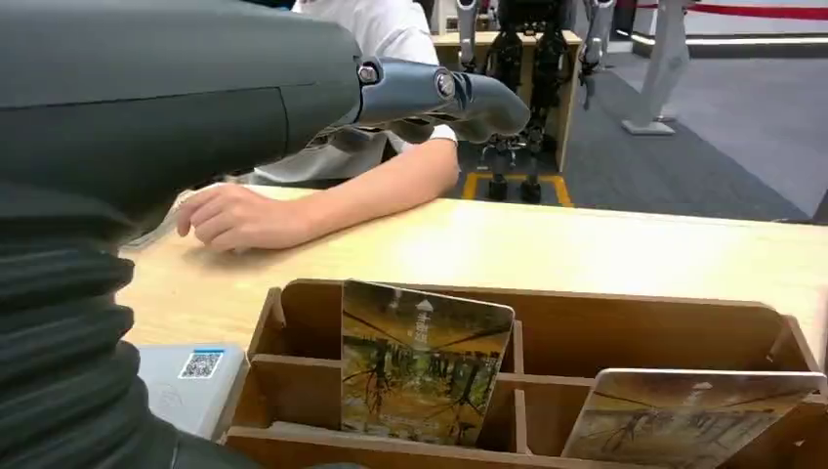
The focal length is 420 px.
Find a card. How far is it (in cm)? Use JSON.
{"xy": [423, 362], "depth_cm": 14.2}
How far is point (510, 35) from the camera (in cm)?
190.0
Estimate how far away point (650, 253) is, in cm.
41.4
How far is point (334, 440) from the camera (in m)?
0.136
